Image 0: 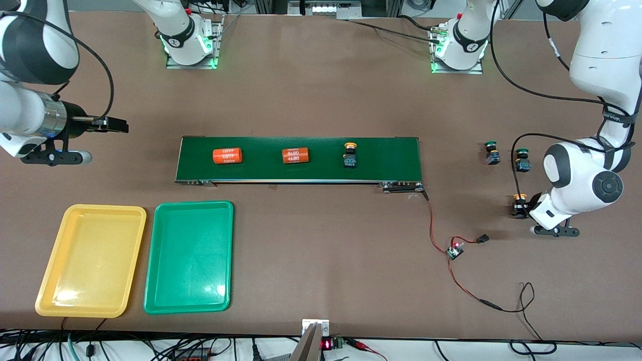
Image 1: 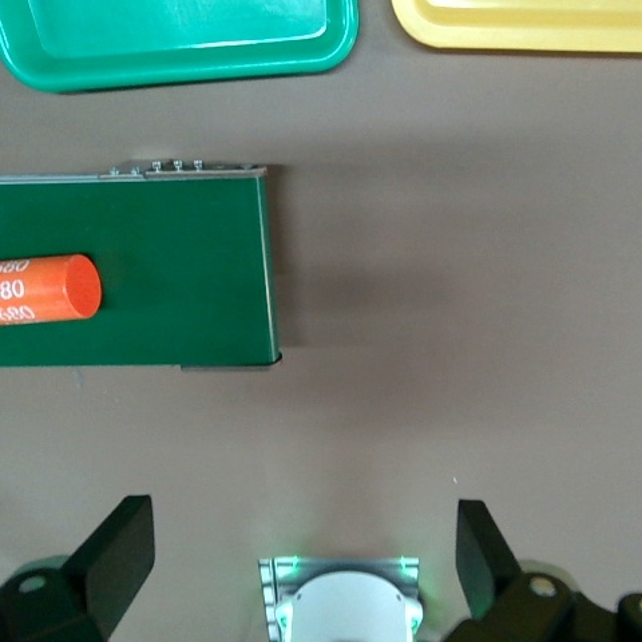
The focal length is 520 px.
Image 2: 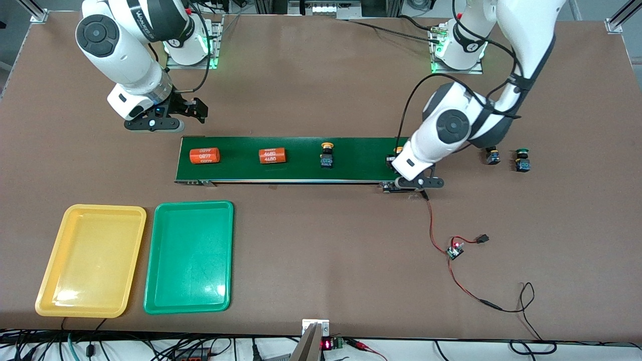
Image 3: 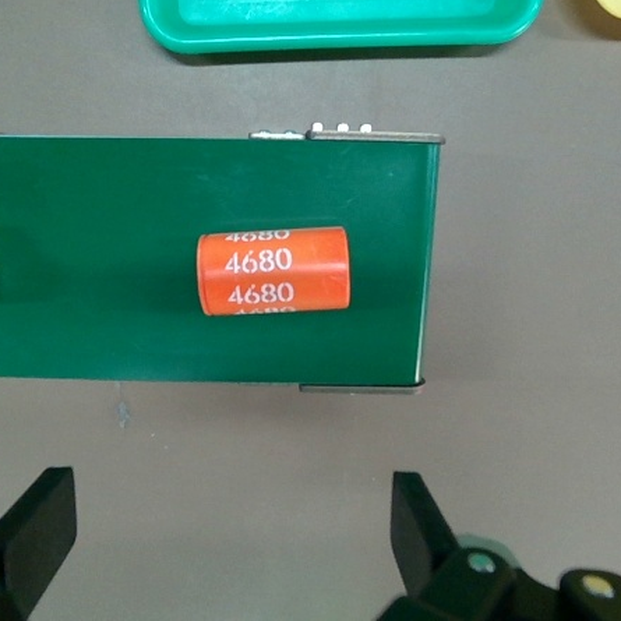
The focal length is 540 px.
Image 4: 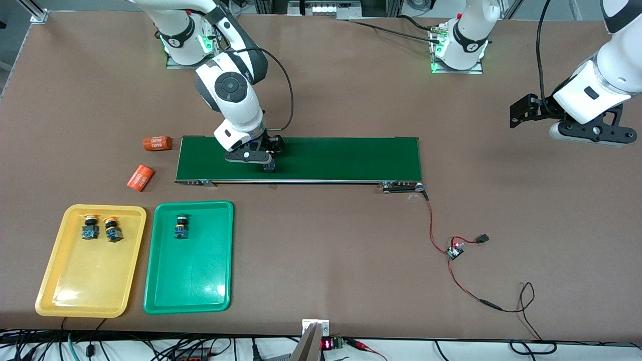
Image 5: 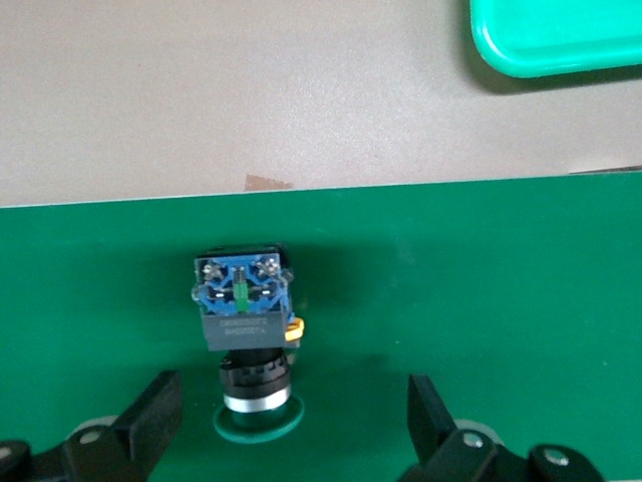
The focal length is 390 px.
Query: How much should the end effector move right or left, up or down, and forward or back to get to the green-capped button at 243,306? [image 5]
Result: 2.0 cm left, 3.6 cm up and 1.0 cm back to get there.
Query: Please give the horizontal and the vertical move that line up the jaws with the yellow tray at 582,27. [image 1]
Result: About 17.4 cm right and 23.8 cm up.
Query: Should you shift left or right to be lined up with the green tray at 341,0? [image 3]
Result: The green tray at 341,0? right.
